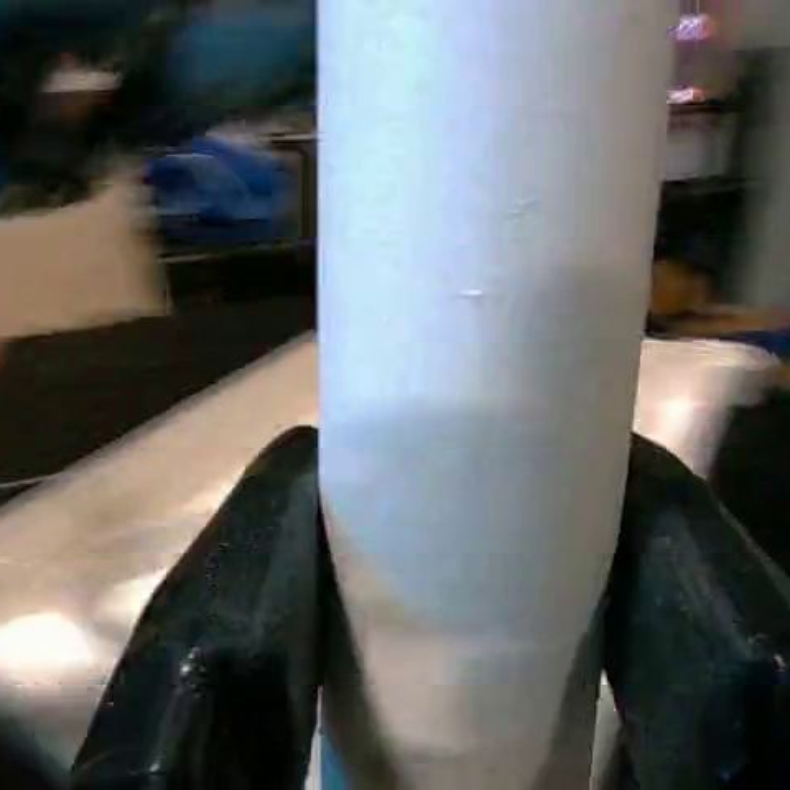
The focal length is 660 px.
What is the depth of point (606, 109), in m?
0.063
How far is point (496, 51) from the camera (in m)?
0.060
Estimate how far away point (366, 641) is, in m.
0.082
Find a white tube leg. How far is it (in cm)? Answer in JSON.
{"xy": [492, 130], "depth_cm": 6.2}
